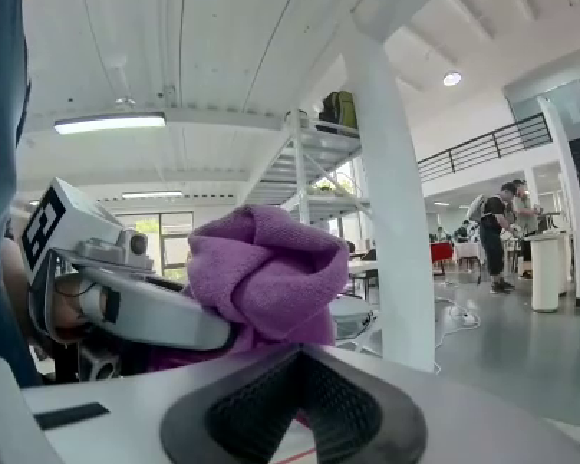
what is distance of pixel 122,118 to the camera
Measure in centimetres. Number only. 169.0
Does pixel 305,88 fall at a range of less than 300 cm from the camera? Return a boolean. true
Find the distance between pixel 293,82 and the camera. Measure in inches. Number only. 80.0
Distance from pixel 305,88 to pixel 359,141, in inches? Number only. 40.4
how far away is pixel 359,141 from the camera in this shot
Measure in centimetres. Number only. 141.6
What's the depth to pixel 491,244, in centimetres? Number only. 224.1
